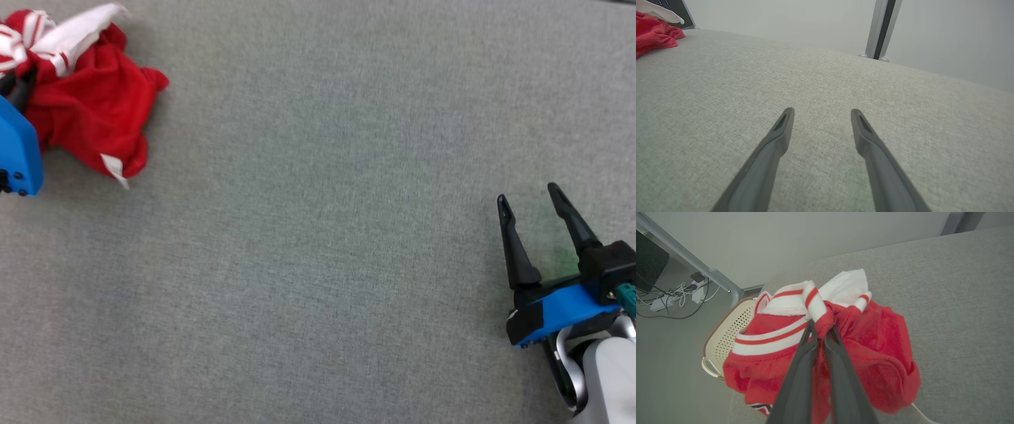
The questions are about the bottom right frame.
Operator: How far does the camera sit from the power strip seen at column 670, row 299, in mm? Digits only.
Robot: 1047
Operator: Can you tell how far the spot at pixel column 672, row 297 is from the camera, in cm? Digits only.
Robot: 104.9
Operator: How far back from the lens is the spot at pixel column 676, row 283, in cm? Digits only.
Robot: 110.5
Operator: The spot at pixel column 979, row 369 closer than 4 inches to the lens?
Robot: nope
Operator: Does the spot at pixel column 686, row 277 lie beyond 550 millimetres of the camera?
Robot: yep
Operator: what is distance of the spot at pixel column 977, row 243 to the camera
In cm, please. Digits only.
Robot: 21.5
